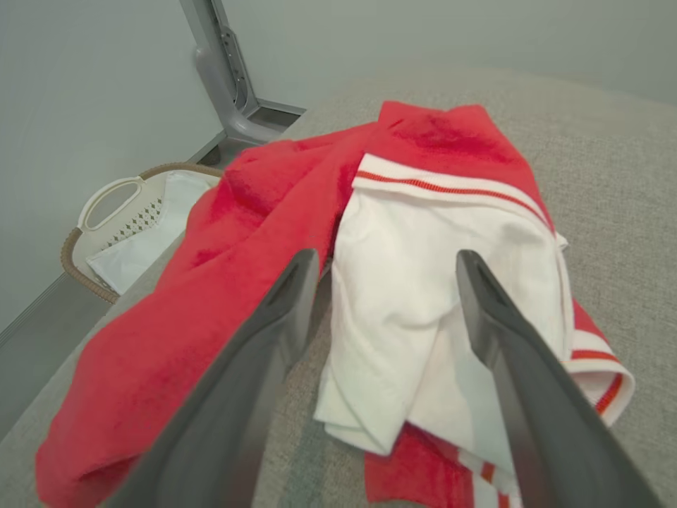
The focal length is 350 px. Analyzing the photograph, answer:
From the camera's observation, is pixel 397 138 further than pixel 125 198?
No

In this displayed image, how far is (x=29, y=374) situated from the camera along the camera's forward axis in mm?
537

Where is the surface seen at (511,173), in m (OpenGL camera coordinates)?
(0.071, 0.033, -0.131)

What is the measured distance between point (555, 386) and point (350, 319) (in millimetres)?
79

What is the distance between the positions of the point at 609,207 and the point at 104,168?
651 millimetres

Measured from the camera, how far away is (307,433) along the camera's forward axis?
0.14 metres

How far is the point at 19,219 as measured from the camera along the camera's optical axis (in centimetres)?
47.8

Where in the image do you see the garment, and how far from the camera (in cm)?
(411, 282), 12.6 cm

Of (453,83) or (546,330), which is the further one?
(453,83)

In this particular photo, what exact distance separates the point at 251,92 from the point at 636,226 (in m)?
0.79

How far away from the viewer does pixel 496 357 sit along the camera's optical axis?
75mm

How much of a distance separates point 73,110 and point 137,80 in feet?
0.36

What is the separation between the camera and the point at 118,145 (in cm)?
56.3

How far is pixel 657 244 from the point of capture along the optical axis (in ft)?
0.52

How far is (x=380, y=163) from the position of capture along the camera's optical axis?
15.2 cm

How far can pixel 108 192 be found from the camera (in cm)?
56.8

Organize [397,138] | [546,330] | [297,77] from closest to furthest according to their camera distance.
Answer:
[546,330]
[397,138]
[297,77]

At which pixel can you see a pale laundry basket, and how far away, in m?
(112, 212), 0.581 m

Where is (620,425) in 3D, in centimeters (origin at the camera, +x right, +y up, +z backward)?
(10.9, -6.7, -11.9)
